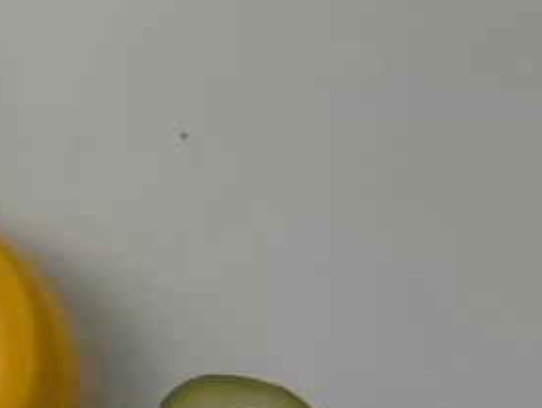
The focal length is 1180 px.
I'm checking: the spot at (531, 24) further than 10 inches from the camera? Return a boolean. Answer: true
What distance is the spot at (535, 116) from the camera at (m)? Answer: 0.519 metres from the camera.
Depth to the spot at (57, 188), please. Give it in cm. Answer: Looks like 51.6 centimetres.
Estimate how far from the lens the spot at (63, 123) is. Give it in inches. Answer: 21.3 inches, roughly.
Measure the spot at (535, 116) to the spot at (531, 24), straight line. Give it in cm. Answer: The distance is about 6.1 centimetres.
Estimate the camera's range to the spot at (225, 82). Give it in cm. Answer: It's 54.9 centimetres away.
